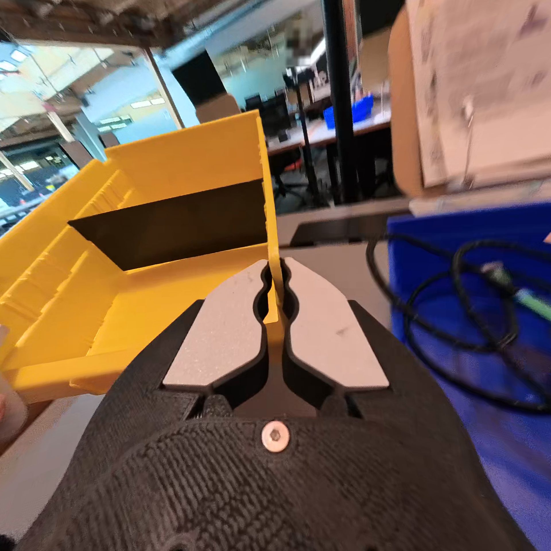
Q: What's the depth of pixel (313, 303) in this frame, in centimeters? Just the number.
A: 9.3
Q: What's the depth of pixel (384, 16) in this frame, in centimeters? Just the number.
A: 103.5
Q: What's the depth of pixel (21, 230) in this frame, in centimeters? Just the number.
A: 18.9
